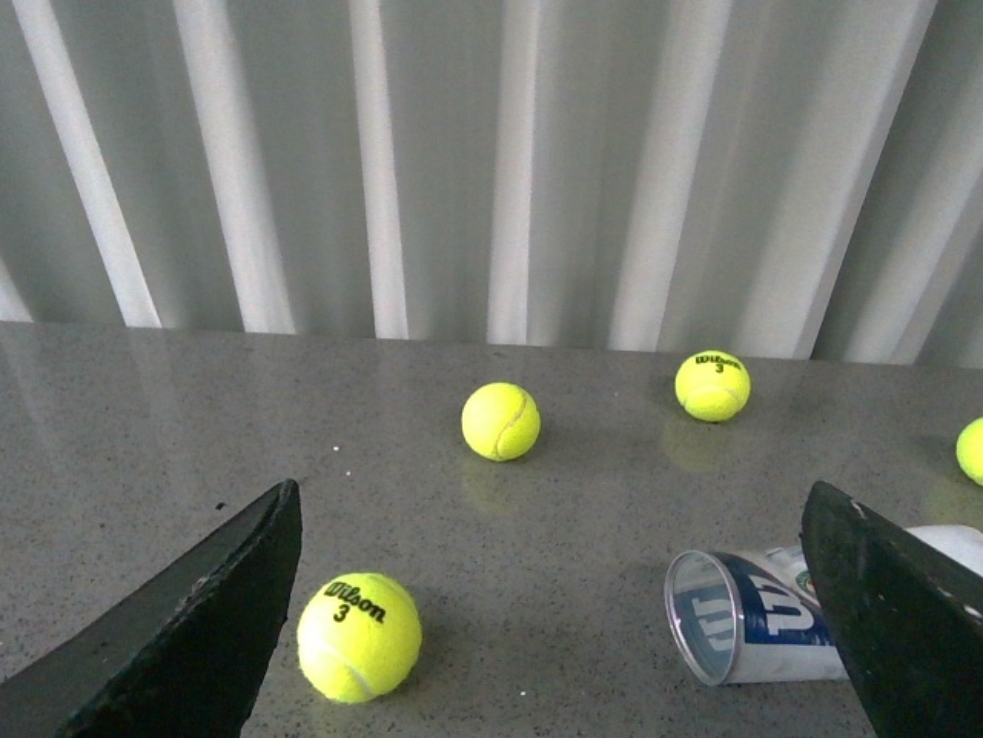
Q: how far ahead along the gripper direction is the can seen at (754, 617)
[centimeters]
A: 13.5cm
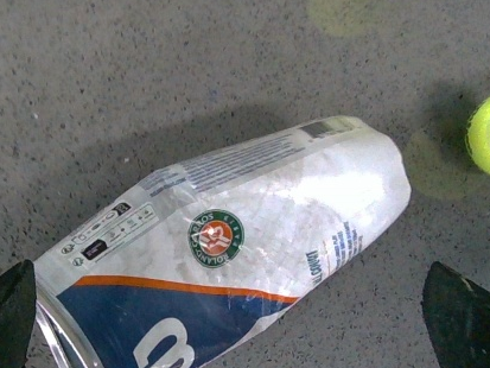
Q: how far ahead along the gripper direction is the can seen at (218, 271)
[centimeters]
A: 8.0cm
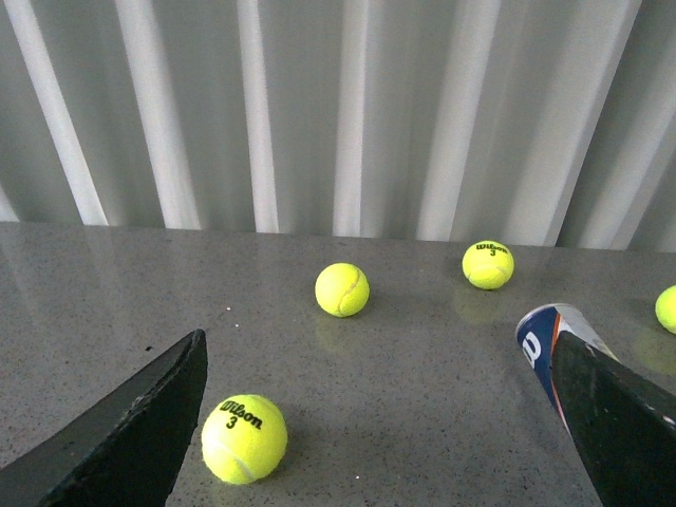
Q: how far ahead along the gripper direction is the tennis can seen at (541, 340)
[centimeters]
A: 22.3cm
